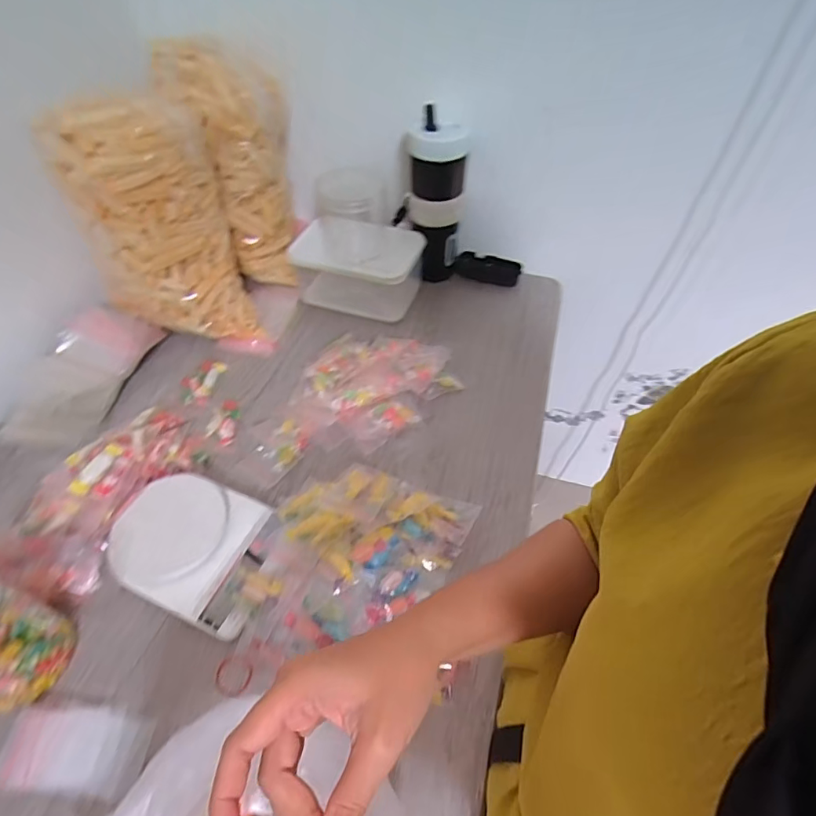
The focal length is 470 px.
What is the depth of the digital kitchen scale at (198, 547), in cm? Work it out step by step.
Edge pixels: (105, 549), (246, 619)
Actual size ~ 16.4 cm
Size in the image = sqrt((246 - 105)**2 + (619 - 549)**2) = 157 px
Distance from the camera = focal length * actual size / size in the image = 470 * 16.4 / 157 = 49.1 cm
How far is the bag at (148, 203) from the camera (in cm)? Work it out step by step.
Edge pixels: (102, 97), (217, 339)
Actual size ~ 34.5 cm
Size in the image = sqrt((217 - 102)**2 + (339 - 97)**2) = 268 px
Distance from the camera = focal length * actual size / size in the image = 470 * 34.5 / 268 = 60.5 cm
